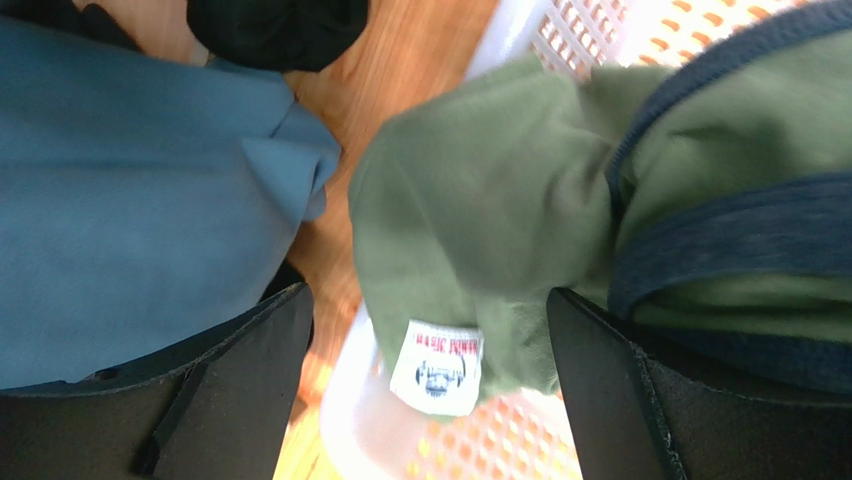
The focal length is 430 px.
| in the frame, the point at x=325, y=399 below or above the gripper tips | below |
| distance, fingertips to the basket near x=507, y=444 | 14 centimetres |
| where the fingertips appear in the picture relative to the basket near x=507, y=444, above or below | above |
